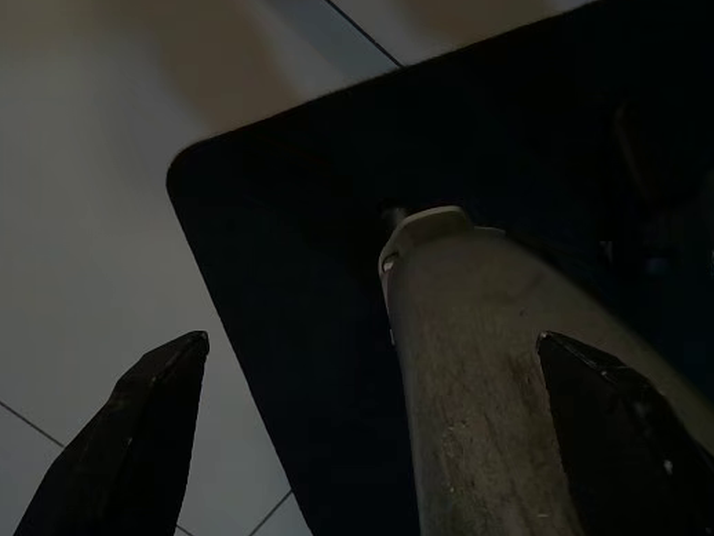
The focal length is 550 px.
**Estimate how far from the lens the spot at (239, 383) is. Report lengths in cm.**
About 63.5 cm.

**Give me the direct distance from the spot at (309, 498) to the spot at (542, 17). Report lengths in cm.**
About 60.9 cm.

**What distance is there between the spot at (277, 320) and the spot at (241, 303)? Report lengths in cm.**
About 4.5 cm.

**Calculate the distance from the spot at (54, 481) to the spot at (337, 128). Report lengths in cm.**
About 55.6 cm.

**how far away is the spot at (337, 128) from the camera in this shot
Report lengths in cm.**
About 59.5 cm.

